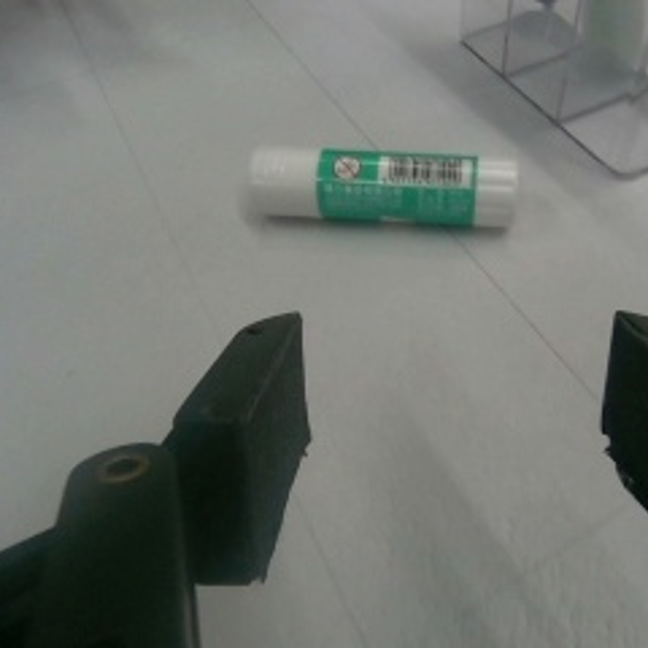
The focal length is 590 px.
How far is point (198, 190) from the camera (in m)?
0.241
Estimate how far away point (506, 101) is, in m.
0.268
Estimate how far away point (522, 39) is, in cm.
25.2
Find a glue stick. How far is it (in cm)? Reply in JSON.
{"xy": [330, 182], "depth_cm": 20.8}
